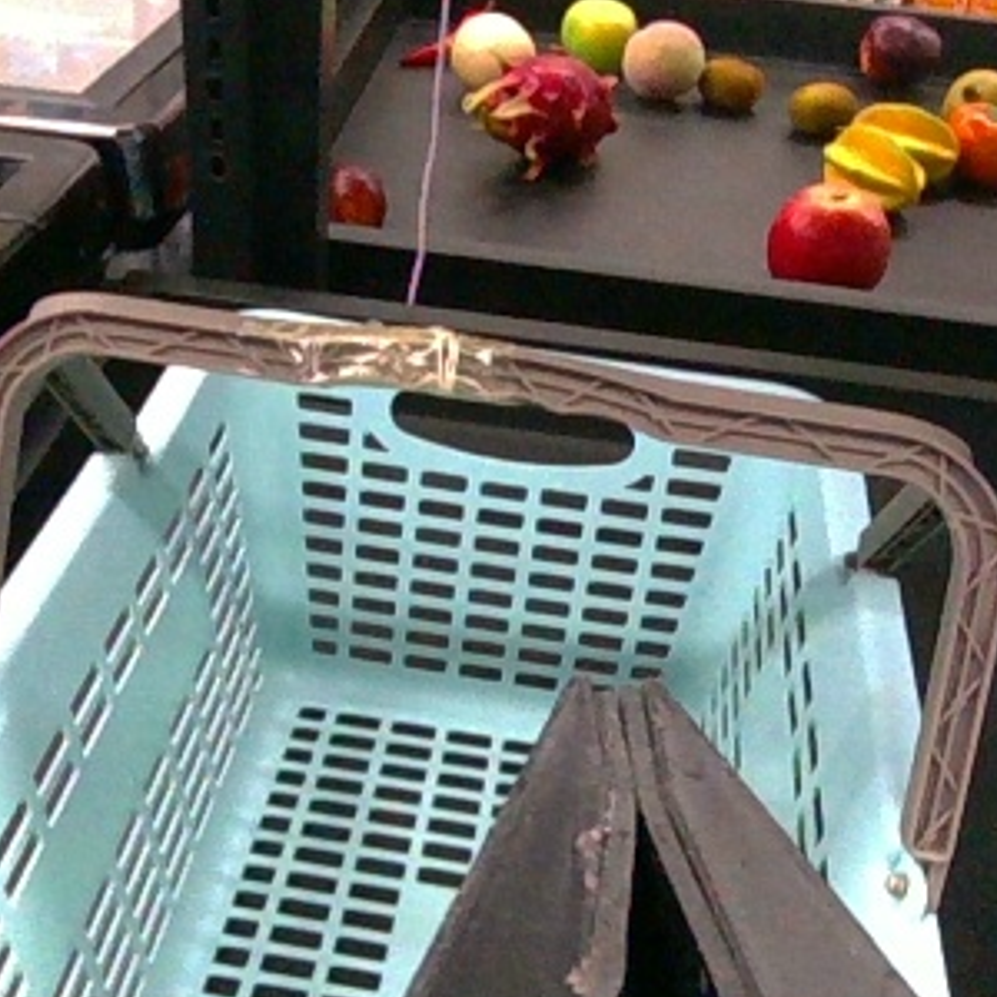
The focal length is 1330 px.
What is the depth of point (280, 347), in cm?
36.1
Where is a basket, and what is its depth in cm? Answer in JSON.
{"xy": [244, 712], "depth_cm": 63.8}
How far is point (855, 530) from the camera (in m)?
0.506
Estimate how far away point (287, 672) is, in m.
0.675
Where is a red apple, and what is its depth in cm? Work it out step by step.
Location: (832, 237)
Edges: (773, 225), (892, 239)
Span in the image = sqrt((892 - 773)^2 + (239 - 225)^2) = 120 px
Physical span ≈ 9.4 cm
Distance from the camera = focal length * physical span / span in the image = 1330 * 9.4 / 120 = 104.2 cm
